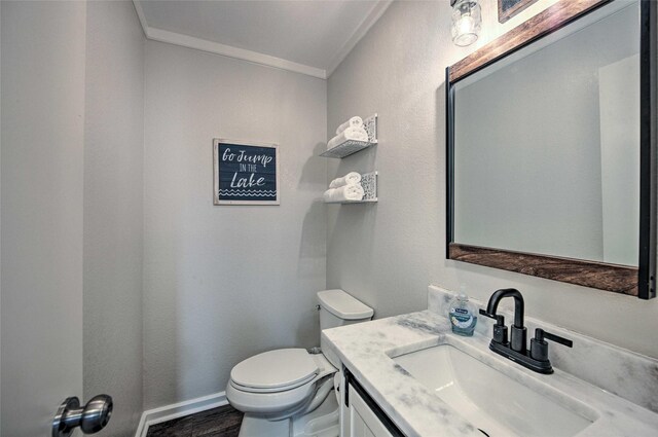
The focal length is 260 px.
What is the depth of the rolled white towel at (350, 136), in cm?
147.6
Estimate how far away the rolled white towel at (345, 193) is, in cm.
148.6
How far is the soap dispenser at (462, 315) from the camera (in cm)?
88.5
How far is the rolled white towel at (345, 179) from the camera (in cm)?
151.6
